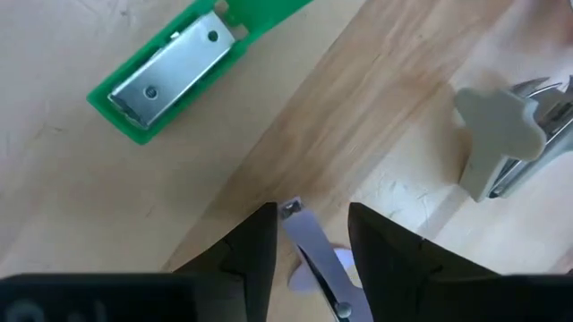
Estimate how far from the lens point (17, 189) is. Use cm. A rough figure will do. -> 8 centimeters
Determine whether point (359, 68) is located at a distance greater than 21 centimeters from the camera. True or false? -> false
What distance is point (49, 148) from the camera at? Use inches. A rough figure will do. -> 3 inches
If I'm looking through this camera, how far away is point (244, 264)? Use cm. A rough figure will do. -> 6 centimeters
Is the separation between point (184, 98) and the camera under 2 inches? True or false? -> false
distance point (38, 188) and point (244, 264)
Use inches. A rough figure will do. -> 3 inches
